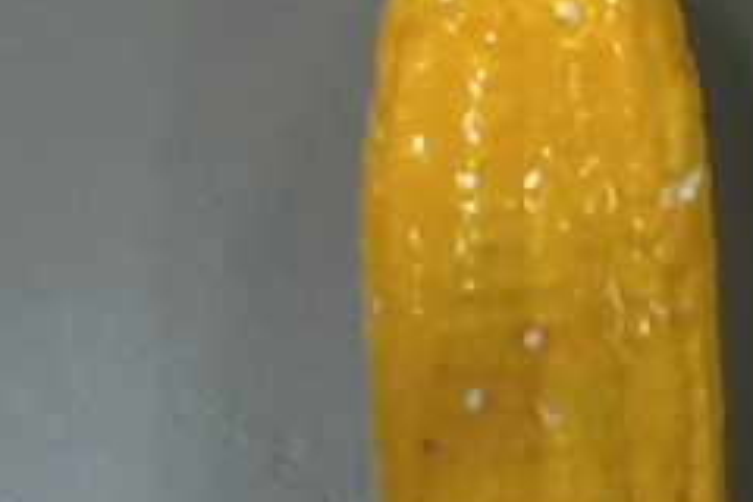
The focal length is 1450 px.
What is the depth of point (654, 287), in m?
0.150
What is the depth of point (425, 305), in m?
0.150
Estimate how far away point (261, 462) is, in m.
0.188
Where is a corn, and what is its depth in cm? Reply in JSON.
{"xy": [538, 227], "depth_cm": 14.8}
